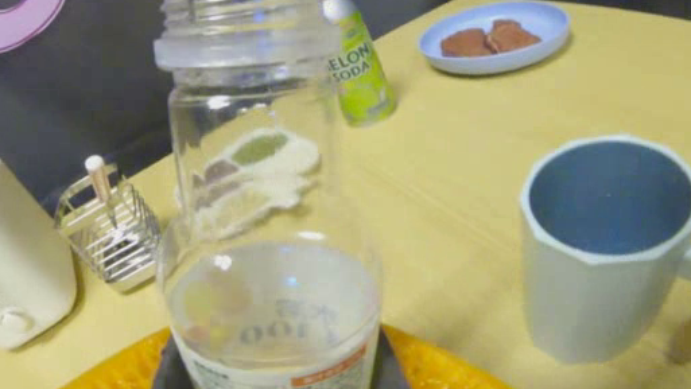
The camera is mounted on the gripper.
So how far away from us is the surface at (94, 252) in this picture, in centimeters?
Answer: 34.2 centimeters
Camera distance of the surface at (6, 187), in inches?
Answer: 13.5 inches
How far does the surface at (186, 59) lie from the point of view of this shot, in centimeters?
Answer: 8.1 centimeters
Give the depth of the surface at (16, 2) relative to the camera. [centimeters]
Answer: 48.9 centimeters
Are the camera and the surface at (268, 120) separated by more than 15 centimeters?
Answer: No
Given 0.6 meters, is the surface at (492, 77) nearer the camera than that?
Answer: Yes
